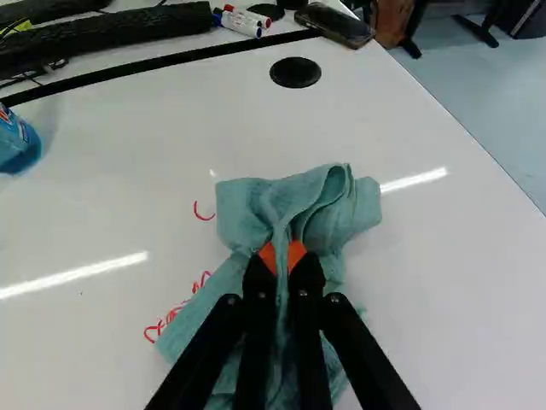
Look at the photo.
Compute the depth of point column 360, row 253 in camera coordinates. Answer in a sentence.
=> Along the camera's viewing axis, point column 360, row 253 is 217 millimeters out.
distance camera point column 84, row 312
Answer in a sentence.
=> The distance between the camera and point column 84, row 312 comes out to 192 millimeters.
Of the two, point column 137, row 244 and point column 115, row 166, which one is farther back? Answer in a sentence.
=> Between point column 137, row 244 and point column 115, row 166, the one lying at greater depth is point column 115, row 166.
Can you tell me which is farther away, point column 109, row 38 or point column 281, row 154? Answer in a sentence.
=> Comparing how far point column 109, row 38 and point column 281, row 154 are from the camera, the farther is point column 109, row 38.
Estimate the distance between the camera and point column 497, row 39. Answer in a sentence.
=> The distance between the lens and point column 497, row 39 is 1899 millimeters.
